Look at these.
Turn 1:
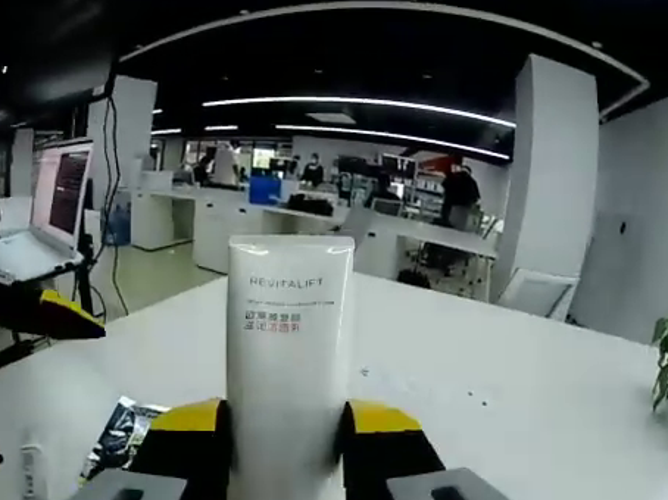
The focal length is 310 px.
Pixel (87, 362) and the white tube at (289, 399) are 0.50 metres apart.
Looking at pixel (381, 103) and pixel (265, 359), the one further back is pixel (381, 103).
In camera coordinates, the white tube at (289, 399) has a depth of 0.09 metres.
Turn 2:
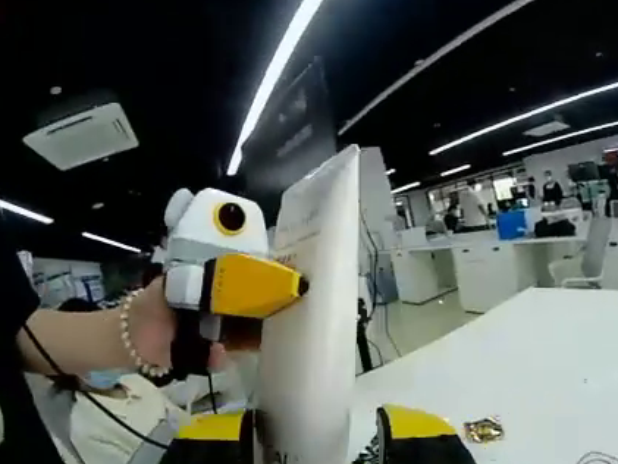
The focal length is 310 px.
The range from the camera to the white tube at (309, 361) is 0.09 metres.
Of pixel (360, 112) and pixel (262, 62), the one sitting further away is pixel (360, 112).
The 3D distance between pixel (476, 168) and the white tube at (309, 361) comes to 6.35 metres.
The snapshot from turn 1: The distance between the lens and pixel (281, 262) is 0.09 metres.
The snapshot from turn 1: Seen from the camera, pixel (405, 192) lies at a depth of 5.17 metres.
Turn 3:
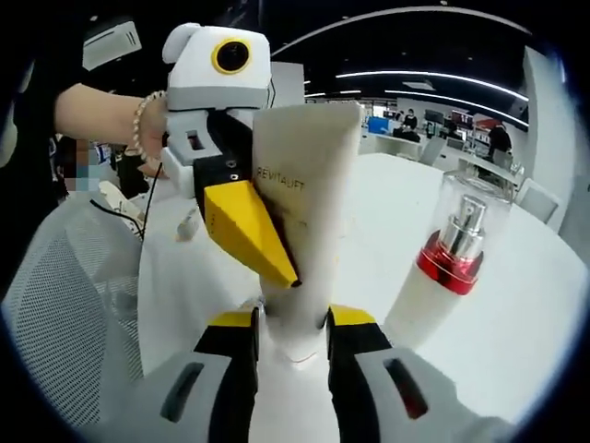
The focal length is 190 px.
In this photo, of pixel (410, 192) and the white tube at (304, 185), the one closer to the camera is the white tube at (304, 185).
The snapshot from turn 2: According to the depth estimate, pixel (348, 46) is 2.58 metres from the camera.
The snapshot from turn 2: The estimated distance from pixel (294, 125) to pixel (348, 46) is 2.36 metres.
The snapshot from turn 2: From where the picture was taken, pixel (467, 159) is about 5.40 metres away.
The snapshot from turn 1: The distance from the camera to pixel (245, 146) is 5.39 metres.
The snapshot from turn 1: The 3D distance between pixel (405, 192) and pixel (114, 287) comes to 4.50 metres.
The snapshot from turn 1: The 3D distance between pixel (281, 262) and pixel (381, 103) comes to 5.21 metres.
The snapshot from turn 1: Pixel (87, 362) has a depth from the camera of 0.37 metres.
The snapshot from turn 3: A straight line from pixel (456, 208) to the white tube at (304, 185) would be 0.07 metres long.
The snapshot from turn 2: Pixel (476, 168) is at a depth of 5.38 metres.
